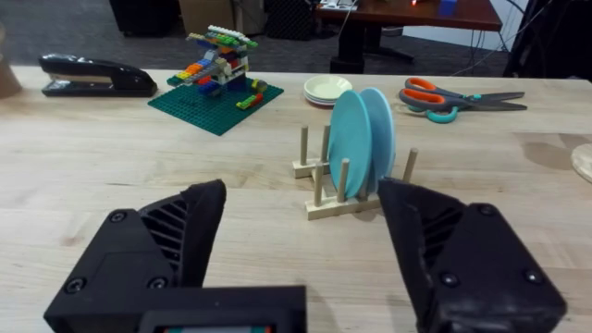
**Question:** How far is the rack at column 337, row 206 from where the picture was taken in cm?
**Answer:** 36.4 cm

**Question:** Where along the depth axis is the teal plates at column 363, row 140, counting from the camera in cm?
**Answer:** 32.2 cm

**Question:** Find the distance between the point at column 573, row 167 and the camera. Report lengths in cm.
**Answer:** 43.3 cm

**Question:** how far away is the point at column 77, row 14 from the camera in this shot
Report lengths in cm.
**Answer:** 370.2 cm

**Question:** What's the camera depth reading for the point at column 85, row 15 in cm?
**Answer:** 367.5 cm

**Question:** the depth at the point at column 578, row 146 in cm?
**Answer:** 46.9 cm

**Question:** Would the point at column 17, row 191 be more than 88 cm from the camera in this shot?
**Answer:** no

